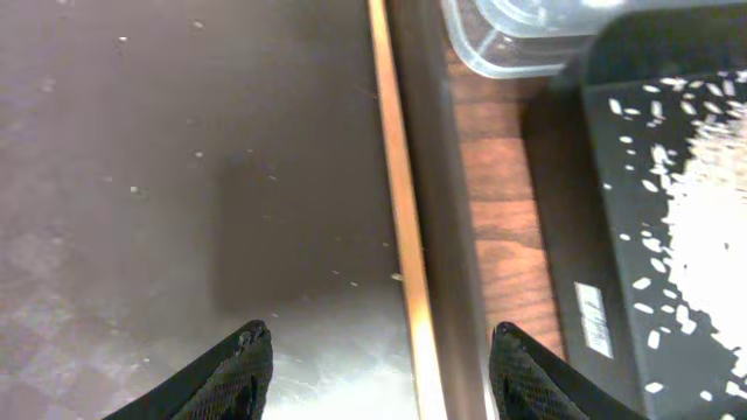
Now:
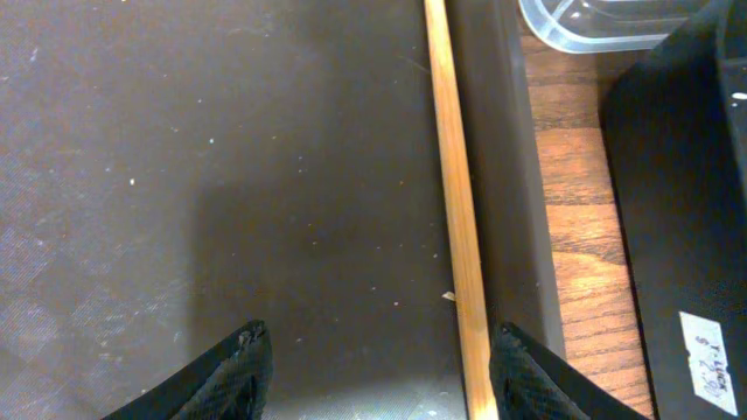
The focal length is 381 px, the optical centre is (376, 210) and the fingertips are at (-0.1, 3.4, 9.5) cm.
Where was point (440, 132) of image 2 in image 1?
[387, 148]
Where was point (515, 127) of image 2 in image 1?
[445, 145]
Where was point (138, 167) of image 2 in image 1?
[137, 176]
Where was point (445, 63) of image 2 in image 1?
[389, 90]
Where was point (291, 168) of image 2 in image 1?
[266, 177]
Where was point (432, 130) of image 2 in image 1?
[380, 145]
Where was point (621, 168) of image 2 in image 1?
[536, 171]
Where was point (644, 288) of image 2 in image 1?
[556, 268]
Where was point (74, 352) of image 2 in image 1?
[88, 330]
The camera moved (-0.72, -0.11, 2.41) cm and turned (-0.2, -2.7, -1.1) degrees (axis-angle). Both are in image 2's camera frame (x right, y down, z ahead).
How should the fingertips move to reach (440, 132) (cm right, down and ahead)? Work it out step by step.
In image 1: (387, 148)
Lens distortion: small
Without the rotation = (387, 148) rotated by (0.2, 2.7, 1.1) degrees = (406, 147)
Disparity in x = 406 - 440 = -34 px
Pixels from centre = 406 - 376 = 30 px
Depth = (focal length * move right - pixels from centre * move ahead) / disparity = (381 * (-0.72) - 30 * 2.41) / (-34) = (-274.32 - 72.3) / (-34) = -346.62 / (-34) = 10.2 cm
Right of the camera = (x - centre x) * depth / focal length = (440 - 376) * 10.2 / 381 = 1.7 cm
Down from the camera = (y - centre y) * depth / focal length = (132 - 210) * 10.2 / 381 = -2.1 cm
Offset = (right, down, depth) - fingertips = (1.7, -2.1, 10.2) - (-0.1, 3.4, 9.5) = (1.8, -5.5, 0.7) cm
Would closing now pinch that exact spot? no
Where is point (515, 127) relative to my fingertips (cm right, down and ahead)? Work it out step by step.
In image 1: (445, 145)
Lens distortion: small
Without the rotation = (445, 145) rotated by (0.2, 2.7, 1.1) degrees = (465, 145)
Disparity in x = 465 - 515 = -50 px
Pixels from centre = 465 - 376 = 89 px
Depth = (focal length * move right - pixels from centre * move ahead) / disparity = (381 * (-0.72) - 89 * 2.41) / (-50) = (-274.32 - 214.49) / (-50) = -488.81 / (-50) = 9.8 cm
Right of the camera = (x - centre x) * depth / focal length = (515 - 376) * 9.8 / 381 = 3.6 cm
Down from the camera = (y - centre y) * depth / focal length = (127 - 210) * 9.8 / 381 = -2.1 cm
Offset = (right, down, depth) - fingertips = (3.6, -2.1, 9.8) - (-0.1, 3.4, 9.5) = (3.7, -5.5, 0.3) cm
Would closing now pinch that exact spot? no
